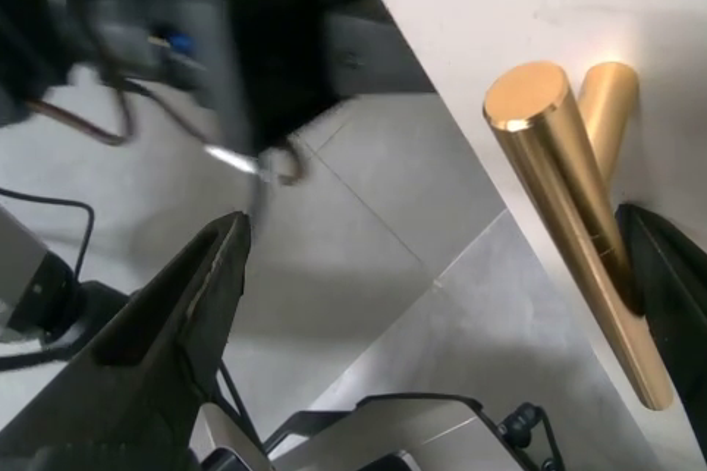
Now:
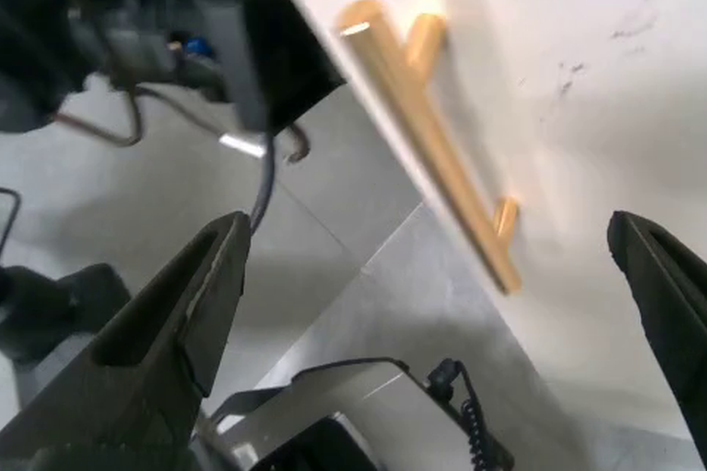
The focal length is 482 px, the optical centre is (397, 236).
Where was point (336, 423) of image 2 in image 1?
[401, 461]
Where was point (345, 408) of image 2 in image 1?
[411, 447]
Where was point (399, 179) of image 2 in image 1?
[478, 188]
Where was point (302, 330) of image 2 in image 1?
[368, 344]
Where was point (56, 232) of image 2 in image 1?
[128, 246]
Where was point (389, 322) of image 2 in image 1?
[461, 341]
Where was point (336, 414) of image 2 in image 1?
[402, 452]
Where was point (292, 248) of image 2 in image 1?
[362, 260]
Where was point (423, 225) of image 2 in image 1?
[503, 237]
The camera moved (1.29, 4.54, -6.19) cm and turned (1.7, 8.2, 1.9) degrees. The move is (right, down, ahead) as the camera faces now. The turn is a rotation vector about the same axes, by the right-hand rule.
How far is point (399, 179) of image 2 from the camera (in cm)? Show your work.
Same point in image 1: (478, 188)
Lens distortion: small
Corrected for the turn = (478, 188) rotated by (-1.7, -8.2, -1.9) degrees = (407, 201)
Shift in y = 201 − 179 = 22 px
Pixels from centre = 201 − 236 = -35 px
Depth = (focal length × move down − pixels from centre × move ahead) / shift = (482 × 4.54 − (-35) × (-6.19)) / 22 = (2188.28 − 216.65) / 22 = 1971.63 / 22 = 89.6 cm
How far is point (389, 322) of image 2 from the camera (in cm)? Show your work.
Same point in image 1: (461, 341)
Lens distortion: small
Corrected for the turn = (461, 341) rotated by (-1.7, -8.2, -1.9) degrees = (396, 354)
Shift in y = 354 − 322 = 32 px
Pixels from centre = 354 − 236 = 118 px
Depth = (focal length × move down − pixels from centre × move ahead) / shift = (482 × 4.54 − 118 × (-6.19)) / 32 = (2188.28 − (-730.42)) / 32 = 2918.7 / 32 = 91.2 cm
